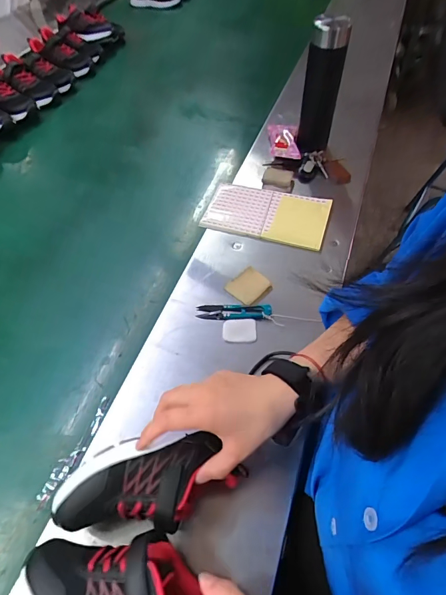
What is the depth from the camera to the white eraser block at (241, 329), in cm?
53.6
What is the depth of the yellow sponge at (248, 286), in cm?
58.1
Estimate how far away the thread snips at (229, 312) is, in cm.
54.9
